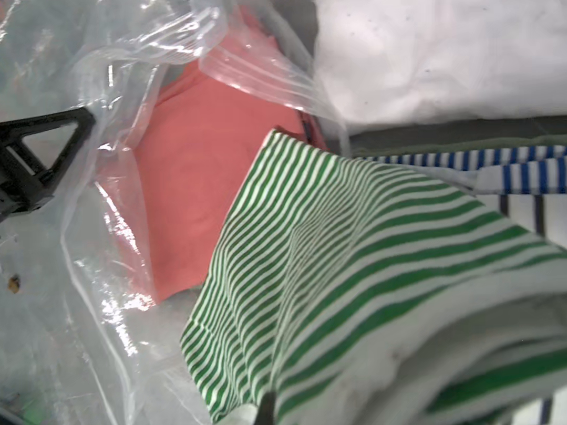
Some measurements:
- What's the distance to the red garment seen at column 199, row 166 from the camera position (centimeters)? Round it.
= 33
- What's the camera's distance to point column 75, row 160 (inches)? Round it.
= 13
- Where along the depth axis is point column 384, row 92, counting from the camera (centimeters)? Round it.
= 29
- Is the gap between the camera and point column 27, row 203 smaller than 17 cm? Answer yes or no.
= no
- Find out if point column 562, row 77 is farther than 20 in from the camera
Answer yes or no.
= no
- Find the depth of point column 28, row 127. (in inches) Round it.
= 12
